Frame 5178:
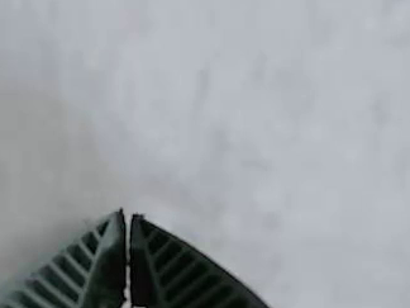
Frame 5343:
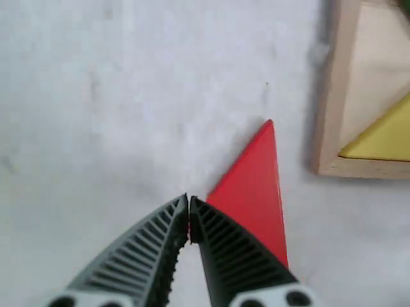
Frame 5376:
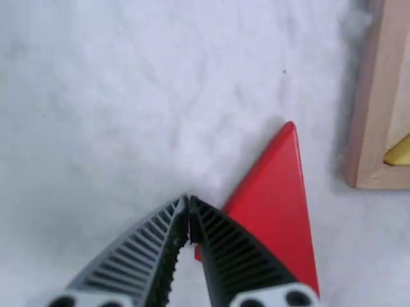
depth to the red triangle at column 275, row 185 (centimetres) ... 11.2
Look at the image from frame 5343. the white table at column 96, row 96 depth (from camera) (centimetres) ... 13.9
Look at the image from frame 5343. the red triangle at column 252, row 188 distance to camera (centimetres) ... 13.9
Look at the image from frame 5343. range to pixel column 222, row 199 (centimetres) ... 14.0
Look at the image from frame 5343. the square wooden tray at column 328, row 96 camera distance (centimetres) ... 13.9
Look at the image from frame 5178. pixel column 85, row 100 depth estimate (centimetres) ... 12.3
